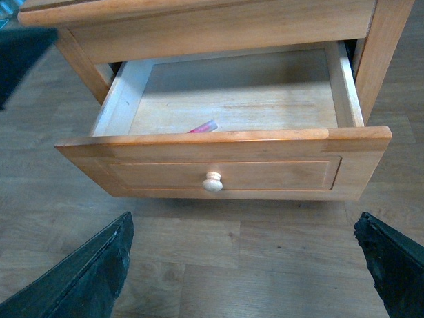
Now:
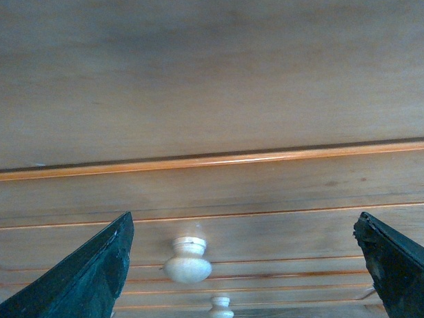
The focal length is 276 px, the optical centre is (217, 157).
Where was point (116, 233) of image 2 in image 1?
on the gripper
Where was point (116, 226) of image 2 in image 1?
on the gripper
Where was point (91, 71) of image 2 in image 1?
[209, 27]
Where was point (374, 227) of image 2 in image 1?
on the gripper
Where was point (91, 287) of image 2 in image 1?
on the gripper
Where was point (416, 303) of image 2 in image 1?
on the gripper
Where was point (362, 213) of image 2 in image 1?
on the gripper
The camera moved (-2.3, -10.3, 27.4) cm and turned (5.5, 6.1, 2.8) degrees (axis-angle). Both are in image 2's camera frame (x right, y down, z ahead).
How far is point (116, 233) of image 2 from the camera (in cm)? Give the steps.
In image 1: it moves with the camera, so can't triangulate
Estimated depth: about 8.4 cm
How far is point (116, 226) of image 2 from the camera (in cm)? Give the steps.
In image 1: it moves with the camera, so can't triangulate
Estimated depth: about 8.7 cm
